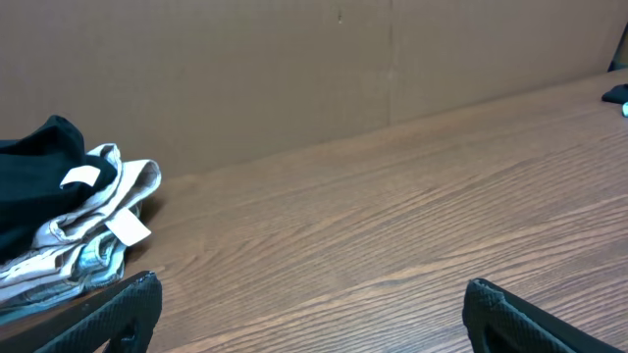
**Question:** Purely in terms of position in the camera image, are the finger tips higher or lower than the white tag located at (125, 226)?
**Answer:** lower

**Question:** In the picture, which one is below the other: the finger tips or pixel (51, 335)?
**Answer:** pixel (51, 335)

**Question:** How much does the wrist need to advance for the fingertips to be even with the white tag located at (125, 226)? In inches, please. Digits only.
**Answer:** 10.1

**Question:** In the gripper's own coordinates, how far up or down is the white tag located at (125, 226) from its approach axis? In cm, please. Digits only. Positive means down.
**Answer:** 15.6

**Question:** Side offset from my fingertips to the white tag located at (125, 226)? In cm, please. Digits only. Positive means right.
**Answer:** -23.7

